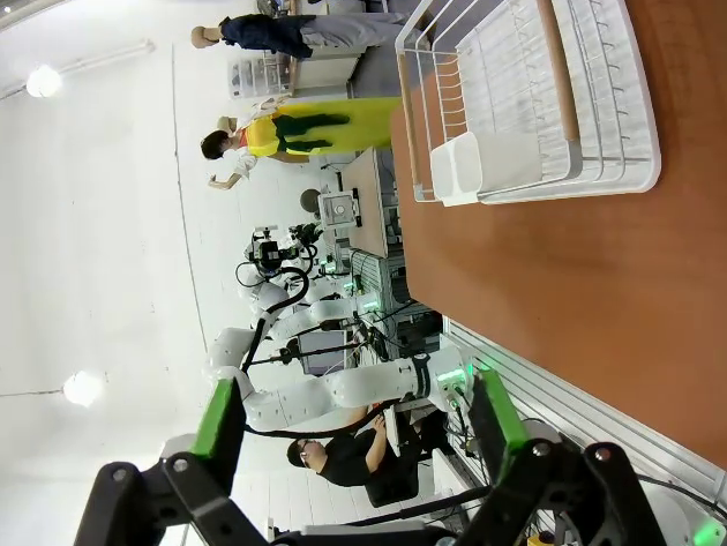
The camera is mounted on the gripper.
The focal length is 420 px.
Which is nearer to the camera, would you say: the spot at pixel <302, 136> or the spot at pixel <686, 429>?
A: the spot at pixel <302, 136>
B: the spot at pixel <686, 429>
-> B
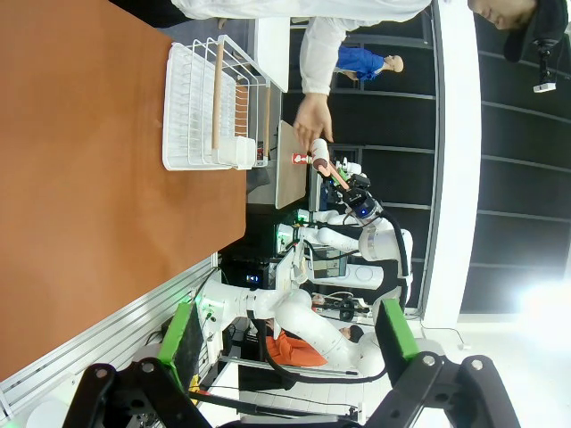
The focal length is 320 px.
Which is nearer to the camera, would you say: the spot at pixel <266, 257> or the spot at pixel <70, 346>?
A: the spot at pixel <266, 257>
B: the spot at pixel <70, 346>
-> B
